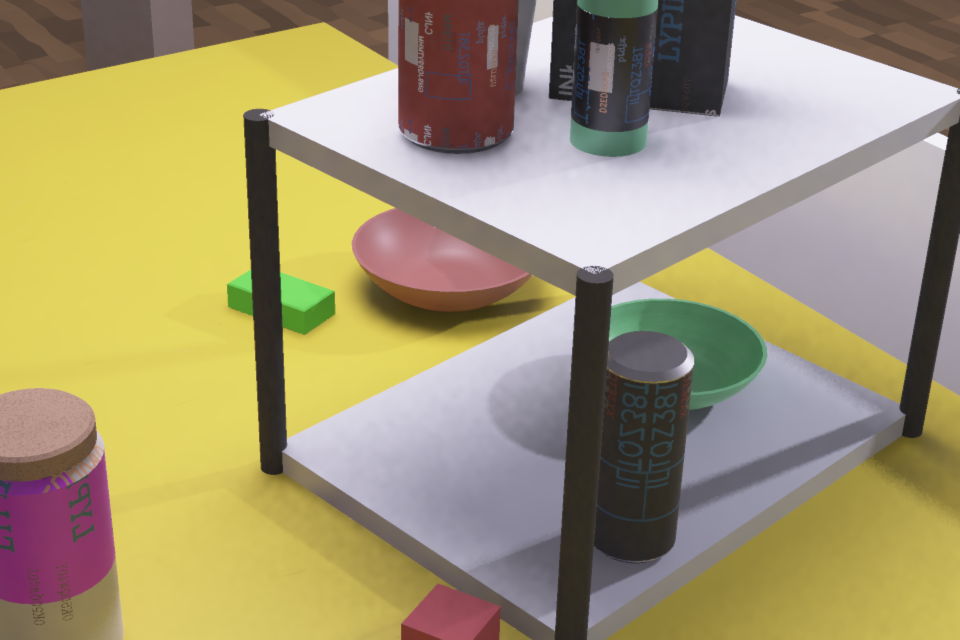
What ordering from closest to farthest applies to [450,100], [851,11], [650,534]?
[450,100] → [650,534] → [851,11]

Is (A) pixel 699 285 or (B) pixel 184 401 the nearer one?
(B) pixel 184 401

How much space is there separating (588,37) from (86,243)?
1.971 feet

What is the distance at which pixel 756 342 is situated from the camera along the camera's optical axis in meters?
1.169

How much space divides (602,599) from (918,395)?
0.301 meters

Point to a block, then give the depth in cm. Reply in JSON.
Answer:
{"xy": [297, 301], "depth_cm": 125.3}

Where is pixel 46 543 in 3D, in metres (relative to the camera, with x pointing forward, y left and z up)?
(0.868, 0.223, -0.115)

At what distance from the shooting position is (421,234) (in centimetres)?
135.8

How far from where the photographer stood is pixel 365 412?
113.5cm

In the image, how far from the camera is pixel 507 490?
1.061 m

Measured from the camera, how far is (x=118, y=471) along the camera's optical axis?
43.23 inches

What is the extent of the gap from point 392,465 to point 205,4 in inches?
116.80

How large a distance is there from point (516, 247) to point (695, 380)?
350mm

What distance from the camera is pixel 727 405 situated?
1.153 m

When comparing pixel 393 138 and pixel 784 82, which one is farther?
pixel 784 82

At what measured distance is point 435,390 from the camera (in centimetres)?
116.1

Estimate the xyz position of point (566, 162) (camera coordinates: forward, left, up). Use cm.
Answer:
(93.5, -4.8, 8.7)

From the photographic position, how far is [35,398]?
892mm
